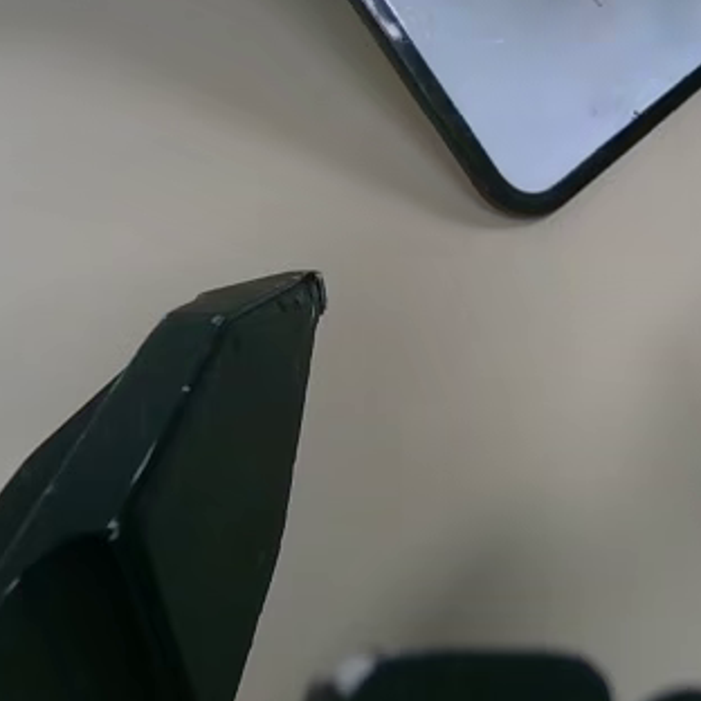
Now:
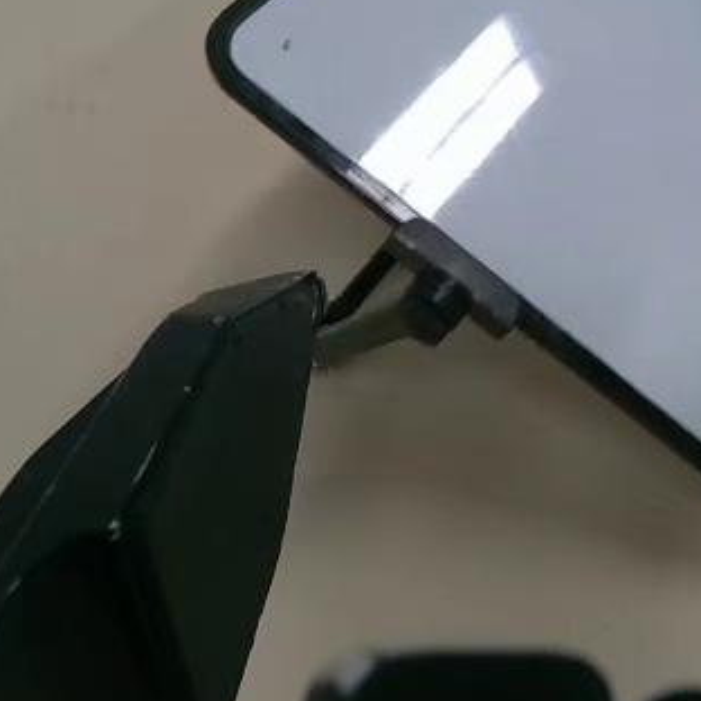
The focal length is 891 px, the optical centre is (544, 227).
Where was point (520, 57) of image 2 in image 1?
out of view
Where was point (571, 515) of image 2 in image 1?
[236, 106]
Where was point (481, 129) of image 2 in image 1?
out of view
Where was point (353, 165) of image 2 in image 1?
out of view
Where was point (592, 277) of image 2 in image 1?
out of view
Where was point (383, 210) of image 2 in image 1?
out of view
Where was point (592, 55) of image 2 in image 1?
out of view
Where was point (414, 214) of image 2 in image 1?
out of view
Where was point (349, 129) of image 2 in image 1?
out of view
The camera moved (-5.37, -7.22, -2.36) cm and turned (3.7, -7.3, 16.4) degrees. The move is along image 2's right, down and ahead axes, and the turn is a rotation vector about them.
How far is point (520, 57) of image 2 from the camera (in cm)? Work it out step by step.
Match in image 1: out of view, so can't triangulate
Estimated depth ~ 21.9 cm
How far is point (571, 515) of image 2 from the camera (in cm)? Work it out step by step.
Match in image 1: (236, 106)
Lens distortion: small
Without the rotation = (236, 106) rotated by (-3.7, 7.3, -16.4) degrees = (345, 239)
Parallax in y = 239 - 515 = -276 px
Pixels from centre = 239 - 227 = 12 px
Depth = (focal length * move down - pixels from centre * move ahead) / parallax = (891 * (-7.22) - 12 * (-2.36)) / (-276) = (-6433.02 - (-28.32)) / (-276) = -6404.7 / (-276) = 23.2 cm
